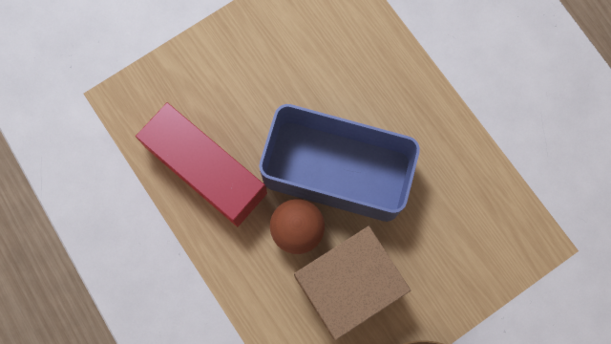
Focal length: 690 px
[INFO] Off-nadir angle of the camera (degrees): 12 degrees
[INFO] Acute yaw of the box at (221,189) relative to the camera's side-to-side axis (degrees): 40 degrees
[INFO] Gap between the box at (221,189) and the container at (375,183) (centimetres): 0.5 cm
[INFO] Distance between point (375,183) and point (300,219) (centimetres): 10.8 cm
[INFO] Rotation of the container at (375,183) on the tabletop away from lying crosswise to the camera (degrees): 16 degrees
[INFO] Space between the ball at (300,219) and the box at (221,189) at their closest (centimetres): 2.3 cm
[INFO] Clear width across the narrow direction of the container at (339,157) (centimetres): 7.5 cm
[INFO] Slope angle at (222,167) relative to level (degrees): 0 degrees
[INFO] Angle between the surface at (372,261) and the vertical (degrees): 90 degrees
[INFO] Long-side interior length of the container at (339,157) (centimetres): 14.7 cm
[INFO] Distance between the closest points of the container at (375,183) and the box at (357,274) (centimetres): 1.9 cm
